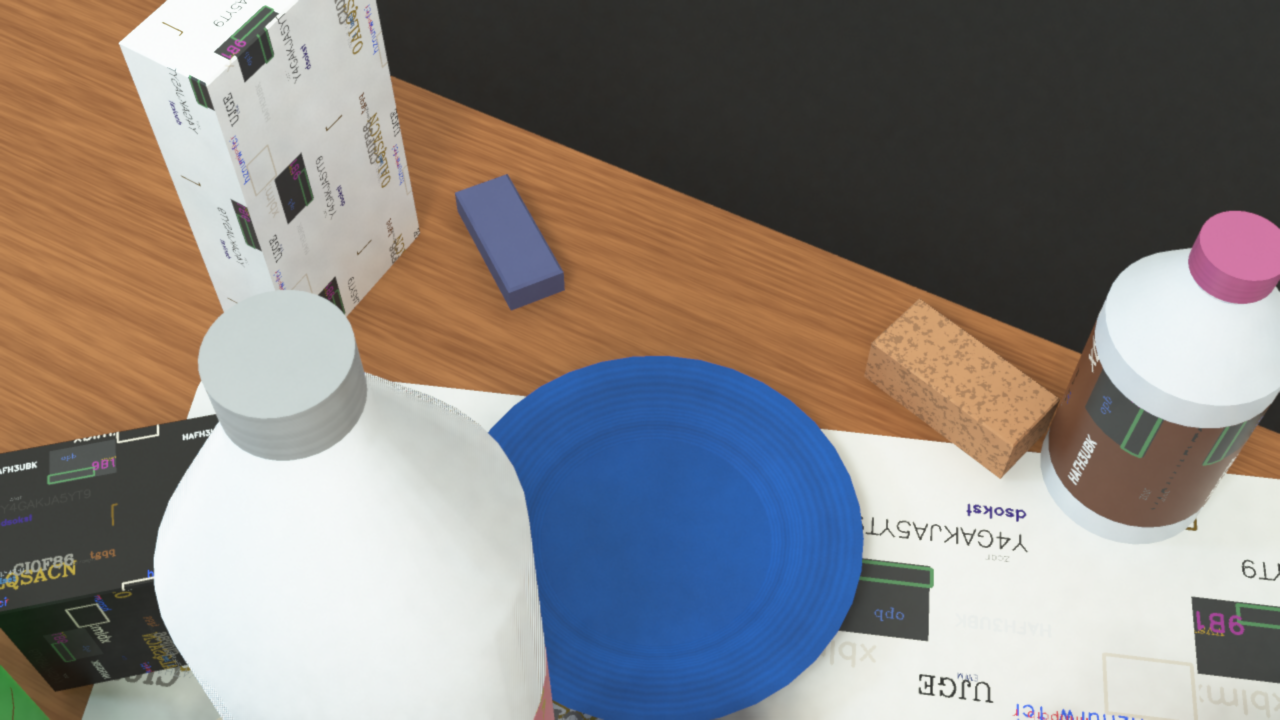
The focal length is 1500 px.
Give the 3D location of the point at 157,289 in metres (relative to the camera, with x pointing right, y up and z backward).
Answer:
(-0.221, 0.032, -0.685)

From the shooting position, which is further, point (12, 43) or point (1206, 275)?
point (12, 43)

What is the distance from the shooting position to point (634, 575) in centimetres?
60.0

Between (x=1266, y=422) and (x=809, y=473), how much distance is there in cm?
61.2

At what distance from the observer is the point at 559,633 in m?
0.58

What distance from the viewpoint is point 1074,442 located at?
59.0cm

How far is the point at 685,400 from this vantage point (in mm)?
638

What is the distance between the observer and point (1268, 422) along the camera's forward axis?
42.96 inches

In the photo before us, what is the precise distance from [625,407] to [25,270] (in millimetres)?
289

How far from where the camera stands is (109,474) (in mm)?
549

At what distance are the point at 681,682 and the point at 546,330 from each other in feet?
0.59

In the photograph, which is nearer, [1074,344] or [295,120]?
[295,120]

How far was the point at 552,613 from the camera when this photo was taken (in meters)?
0.59

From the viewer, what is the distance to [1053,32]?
91.9 cm

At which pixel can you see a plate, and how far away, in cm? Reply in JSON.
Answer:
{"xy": [680, 536], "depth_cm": 61.0}

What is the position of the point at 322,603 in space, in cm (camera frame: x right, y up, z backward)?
(-6.7, -5.1, -31.5)

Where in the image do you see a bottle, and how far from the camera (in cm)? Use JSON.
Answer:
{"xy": [345, 539], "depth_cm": 30.9}

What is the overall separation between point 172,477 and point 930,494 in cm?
30.3

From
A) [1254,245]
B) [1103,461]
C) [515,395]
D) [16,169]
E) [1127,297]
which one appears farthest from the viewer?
[16,169]
